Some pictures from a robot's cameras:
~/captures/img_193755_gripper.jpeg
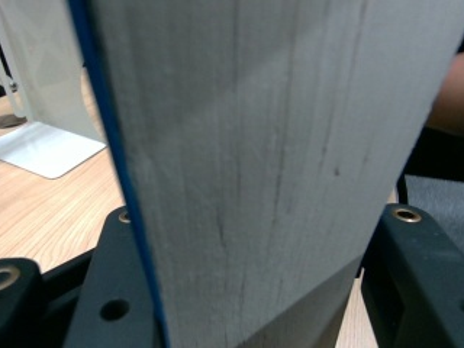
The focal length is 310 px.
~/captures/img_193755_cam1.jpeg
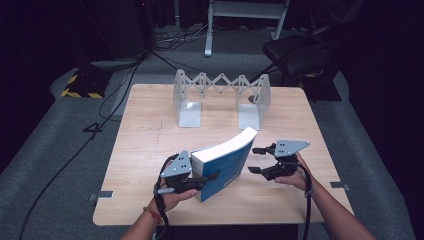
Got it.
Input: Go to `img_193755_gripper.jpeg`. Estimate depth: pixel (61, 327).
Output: approx. 6.4 cm
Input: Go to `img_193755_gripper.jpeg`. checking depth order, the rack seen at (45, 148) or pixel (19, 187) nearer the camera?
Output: pixel (19, 187)
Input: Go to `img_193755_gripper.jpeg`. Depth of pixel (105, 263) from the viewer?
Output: approx. 6.3 cm
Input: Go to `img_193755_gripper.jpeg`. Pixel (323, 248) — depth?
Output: approx. 6.1 cm
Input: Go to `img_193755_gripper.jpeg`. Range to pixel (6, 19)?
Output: approx. 35.9 cm
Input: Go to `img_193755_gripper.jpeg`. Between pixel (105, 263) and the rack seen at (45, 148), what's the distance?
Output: approx. 38.3 cm
